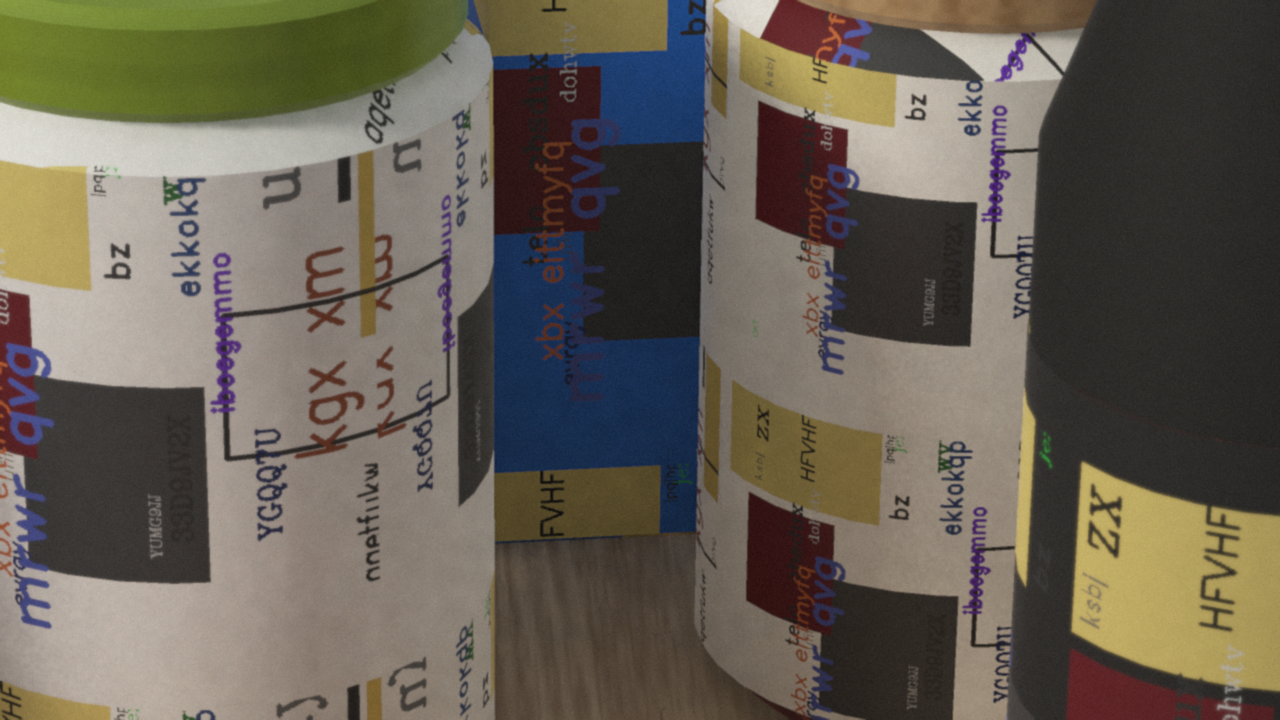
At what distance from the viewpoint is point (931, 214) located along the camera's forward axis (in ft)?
1.930

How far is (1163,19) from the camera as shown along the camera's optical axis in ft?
1.498

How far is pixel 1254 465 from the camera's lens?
18.14 inches

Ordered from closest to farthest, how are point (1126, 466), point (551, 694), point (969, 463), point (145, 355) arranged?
point (1126, 466) → point (145, 355) → point (969, 463) → point (551, 694)

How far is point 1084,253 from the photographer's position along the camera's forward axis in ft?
1.529

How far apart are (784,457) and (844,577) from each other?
0.063ft

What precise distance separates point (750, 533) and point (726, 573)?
0.011 metres

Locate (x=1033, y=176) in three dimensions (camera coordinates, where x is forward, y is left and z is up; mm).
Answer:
(586, -54, 25)

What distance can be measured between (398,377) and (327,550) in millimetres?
24

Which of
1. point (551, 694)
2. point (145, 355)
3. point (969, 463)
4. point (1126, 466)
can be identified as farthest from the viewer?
point (551, 694)

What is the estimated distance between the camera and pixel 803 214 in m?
0.597

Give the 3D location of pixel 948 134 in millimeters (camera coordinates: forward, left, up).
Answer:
(583, -42, 31)

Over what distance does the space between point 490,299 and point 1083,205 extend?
0.132 m

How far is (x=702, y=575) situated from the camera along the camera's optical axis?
2.112 ft

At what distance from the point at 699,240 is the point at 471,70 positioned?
0.387 ft

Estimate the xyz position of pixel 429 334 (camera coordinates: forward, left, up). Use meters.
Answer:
(0.558, 0.027, 0.003)

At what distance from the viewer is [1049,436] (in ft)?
1.575

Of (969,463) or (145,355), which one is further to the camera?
(969,463)

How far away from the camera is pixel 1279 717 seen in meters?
0.473

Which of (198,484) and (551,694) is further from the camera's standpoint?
(551,694)

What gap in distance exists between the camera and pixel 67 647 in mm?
560

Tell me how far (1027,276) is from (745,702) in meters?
0.090

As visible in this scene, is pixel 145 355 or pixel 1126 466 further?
pixel 145 355
